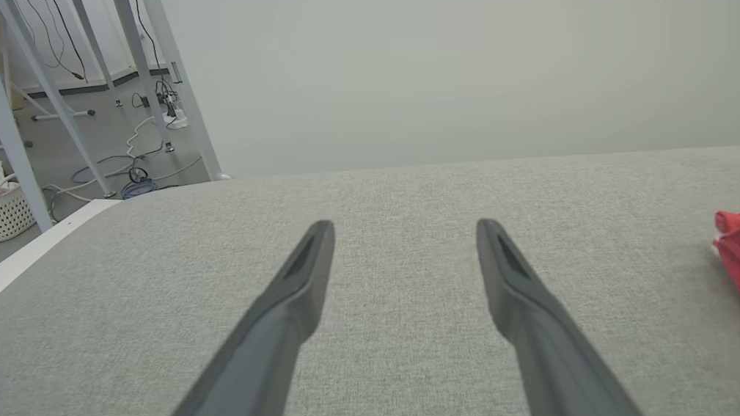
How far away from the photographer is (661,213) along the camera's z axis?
285 mm

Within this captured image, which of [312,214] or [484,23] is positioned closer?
[312,214]

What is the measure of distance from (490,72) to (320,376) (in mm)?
544

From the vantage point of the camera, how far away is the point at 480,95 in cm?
60.2

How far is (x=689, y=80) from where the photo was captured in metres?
0.563

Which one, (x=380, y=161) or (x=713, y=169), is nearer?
(x=713, y=169)

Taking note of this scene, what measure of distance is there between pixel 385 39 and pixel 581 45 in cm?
31.4

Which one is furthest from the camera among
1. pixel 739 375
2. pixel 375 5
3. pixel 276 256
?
pixel 375 5

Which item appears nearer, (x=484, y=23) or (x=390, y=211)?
(x=390, y=211)

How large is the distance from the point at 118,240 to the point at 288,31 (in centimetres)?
39.4

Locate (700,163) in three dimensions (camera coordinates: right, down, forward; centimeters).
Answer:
(36.8, -5.0, 36.8)

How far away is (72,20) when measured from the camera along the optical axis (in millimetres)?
2132

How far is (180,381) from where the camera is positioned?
0.216 meters

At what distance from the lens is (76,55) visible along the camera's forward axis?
7.347ft

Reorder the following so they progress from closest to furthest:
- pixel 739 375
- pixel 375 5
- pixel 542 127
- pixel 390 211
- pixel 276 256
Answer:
pixel 739 375 < pixel 276 256 < pixel 390 211 < pixel 375 5 < pixel 542 127

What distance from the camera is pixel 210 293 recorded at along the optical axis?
0.894 ft

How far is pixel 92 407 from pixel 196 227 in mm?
174

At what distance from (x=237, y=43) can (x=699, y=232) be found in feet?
2.113

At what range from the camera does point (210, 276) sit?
11.38 inches

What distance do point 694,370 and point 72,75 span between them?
3107 millimetres

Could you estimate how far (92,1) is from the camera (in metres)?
2.301

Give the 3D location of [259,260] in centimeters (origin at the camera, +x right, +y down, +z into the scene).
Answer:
(-8.9, 4.2, 29.6)

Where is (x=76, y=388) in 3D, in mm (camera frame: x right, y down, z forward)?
(-182, 112, 222)
